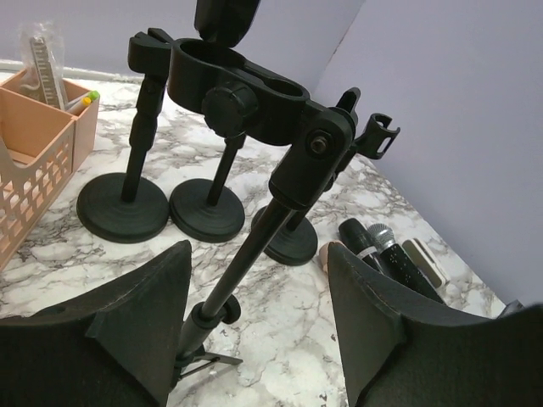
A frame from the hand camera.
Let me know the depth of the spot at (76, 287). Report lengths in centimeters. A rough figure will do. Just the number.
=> 34
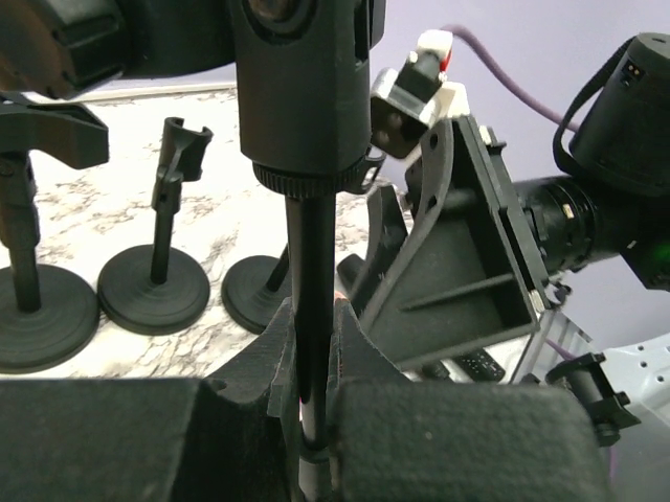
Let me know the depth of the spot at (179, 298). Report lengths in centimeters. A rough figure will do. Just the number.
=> 43
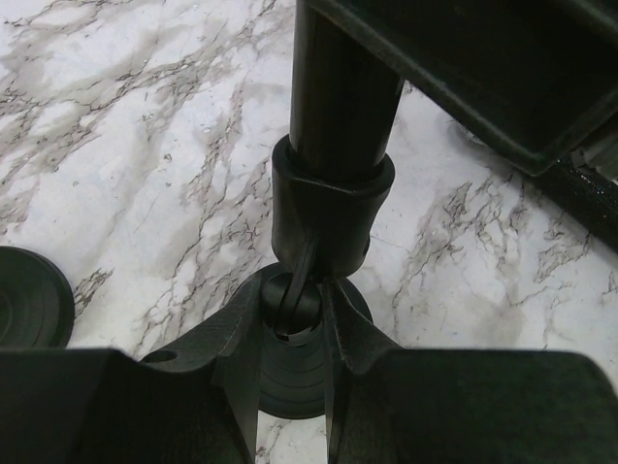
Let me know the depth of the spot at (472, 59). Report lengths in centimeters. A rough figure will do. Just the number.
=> 7
